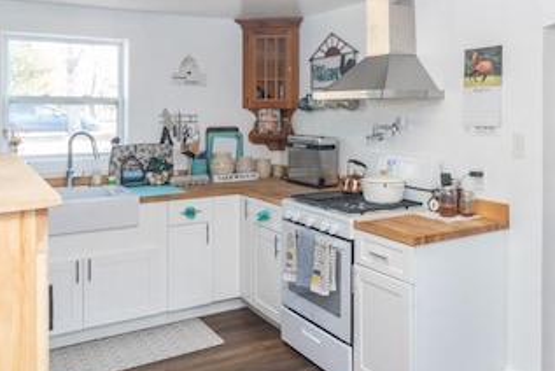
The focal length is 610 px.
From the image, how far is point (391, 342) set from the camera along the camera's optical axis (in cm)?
289

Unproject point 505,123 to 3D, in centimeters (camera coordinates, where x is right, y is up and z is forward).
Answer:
(116, 32, 298)

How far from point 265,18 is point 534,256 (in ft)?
9.65

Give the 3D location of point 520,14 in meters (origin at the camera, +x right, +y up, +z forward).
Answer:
(1.18, 0.84, 2.85)

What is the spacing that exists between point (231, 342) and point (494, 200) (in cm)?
196

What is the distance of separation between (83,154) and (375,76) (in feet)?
7.94

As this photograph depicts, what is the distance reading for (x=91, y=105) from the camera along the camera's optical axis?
4.86 metres

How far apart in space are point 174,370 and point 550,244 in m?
2.24

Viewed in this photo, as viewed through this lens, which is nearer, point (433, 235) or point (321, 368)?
point (433, 235)

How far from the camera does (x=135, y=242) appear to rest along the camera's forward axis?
13.8ft

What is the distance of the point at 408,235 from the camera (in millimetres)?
2778

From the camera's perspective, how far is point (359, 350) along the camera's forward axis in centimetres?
314

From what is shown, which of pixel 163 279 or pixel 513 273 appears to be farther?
pixel 163 279

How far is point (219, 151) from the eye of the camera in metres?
5.12

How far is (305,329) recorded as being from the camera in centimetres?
364

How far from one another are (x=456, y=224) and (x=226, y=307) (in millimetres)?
2226

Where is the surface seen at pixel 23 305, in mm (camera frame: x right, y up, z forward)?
(-420, -205, 1127)

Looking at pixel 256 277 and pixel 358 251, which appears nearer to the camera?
pixel 358 251

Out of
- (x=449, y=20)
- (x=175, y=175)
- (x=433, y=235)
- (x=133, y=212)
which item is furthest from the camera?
(x=175, y=175)

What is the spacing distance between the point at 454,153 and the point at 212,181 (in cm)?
218

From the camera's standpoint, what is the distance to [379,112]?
4082 mm

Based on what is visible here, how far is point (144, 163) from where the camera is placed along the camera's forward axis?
15.8 feet

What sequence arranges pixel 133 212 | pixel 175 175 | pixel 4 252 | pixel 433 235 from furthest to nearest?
pixel 175 175
pixel 133 212
pixel 433 235
pixel 4 252
